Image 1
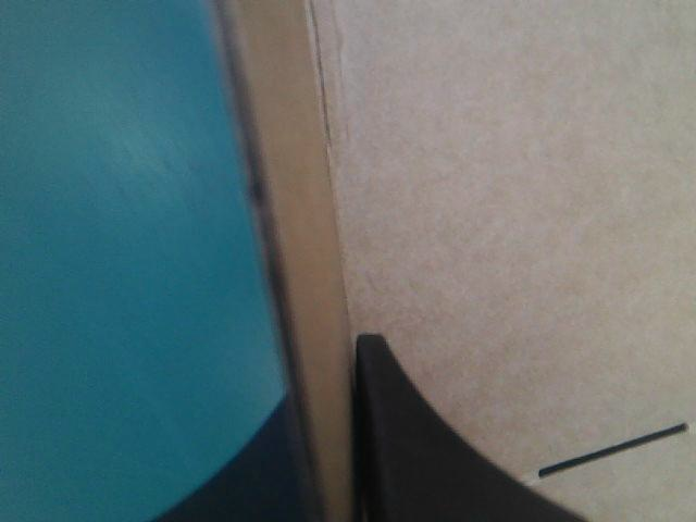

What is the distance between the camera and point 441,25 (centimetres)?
24.4
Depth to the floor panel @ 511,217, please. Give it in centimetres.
24.8
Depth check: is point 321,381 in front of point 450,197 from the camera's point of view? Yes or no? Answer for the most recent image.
yes
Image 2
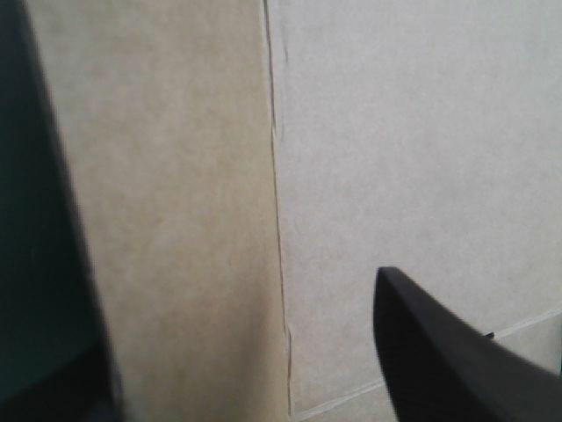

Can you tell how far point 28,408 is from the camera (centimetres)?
6.3
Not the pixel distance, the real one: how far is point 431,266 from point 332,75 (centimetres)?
11.6
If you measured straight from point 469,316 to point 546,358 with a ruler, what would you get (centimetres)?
8.9
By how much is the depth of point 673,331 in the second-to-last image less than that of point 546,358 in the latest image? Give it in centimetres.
5.4
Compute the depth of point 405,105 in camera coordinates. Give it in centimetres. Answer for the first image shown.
25.2
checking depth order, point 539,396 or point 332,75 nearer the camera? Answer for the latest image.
point 539,396
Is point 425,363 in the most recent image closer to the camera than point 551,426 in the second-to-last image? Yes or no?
yes
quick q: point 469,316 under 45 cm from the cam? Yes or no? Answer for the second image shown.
yes
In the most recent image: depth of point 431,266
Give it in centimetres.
22.8
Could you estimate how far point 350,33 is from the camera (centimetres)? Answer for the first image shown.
24.9
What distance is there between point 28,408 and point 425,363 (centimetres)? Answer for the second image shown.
6.7
